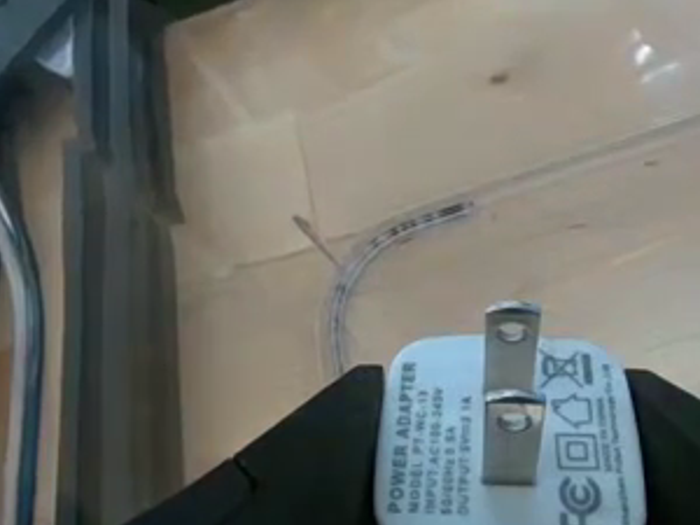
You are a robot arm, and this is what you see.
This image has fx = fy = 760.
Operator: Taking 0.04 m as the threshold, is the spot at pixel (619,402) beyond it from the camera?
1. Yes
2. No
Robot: 1
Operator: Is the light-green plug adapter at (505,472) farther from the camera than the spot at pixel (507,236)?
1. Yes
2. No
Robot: 2
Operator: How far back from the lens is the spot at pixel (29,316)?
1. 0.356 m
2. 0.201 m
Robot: 2
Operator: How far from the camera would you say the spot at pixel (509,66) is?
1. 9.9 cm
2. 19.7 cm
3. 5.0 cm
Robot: 2
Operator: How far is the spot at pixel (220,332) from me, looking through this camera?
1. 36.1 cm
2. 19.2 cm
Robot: 2
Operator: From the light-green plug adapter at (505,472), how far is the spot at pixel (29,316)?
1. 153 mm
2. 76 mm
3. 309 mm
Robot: 1
